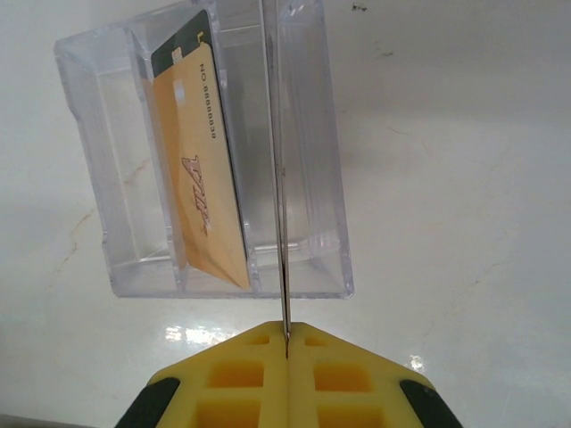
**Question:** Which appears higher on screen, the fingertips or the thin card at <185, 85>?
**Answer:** The thin card at <185, 85>

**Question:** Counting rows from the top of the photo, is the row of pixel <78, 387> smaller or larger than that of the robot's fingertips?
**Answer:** Larger

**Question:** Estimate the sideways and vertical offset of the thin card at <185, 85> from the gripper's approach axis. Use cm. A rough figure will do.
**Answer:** Left 4cm; up 6cm

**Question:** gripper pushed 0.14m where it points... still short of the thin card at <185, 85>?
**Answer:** No

